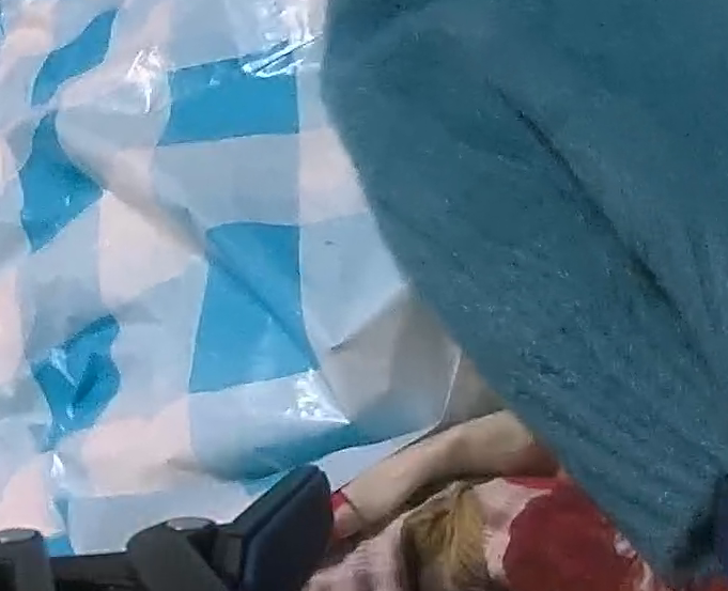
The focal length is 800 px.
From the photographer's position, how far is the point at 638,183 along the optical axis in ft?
0.533

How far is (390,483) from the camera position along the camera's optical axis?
0.600ft

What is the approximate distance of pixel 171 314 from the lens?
0.273 meters

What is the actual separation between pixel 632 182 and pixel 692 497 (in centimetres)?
6.8

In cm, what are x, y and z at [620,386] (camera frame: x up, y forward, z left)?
(-1.9, 15.4, -5.1)

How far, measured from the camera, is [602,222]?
0.174m

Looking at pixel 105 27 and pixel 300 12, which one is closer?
pixel 300 12

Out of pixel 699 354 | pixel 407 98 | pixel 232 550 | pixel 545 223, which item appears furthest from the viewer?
pixel 407 98

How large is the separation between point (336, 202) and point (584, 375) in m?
0.122

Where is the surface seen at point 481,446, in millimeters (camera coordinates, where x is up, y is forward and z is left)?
(-35, 182, -27)

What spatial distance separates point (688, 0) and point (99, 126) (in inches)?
9.14

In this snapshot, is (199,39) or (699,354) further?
(199,39)

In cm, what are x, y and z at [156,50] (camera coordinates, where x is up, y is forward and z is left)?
(10.8, 33.8, 9.6)

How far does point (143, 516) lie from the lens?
239mm

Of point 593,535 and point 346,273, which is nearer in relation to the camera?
point 593,535

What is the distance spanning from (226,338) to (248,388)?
0.071ft

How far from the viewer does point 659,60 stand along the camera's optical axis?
0.221 meters

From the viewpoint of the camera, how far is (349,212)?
0.818ft

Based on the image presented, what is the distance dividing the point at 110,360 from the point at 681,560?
0.222 metres

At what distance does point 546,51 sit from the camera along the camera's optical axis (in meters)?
0.196

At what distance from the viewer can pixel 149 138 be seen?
29.8cm

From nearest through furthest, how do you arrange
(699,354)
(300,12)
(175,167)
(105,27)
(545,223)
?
1. (699,354)
2. (545,223)
3. (175,167)
4. (300,12)
5. (105,27)

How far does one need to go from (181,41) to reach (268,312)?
0.530 feet
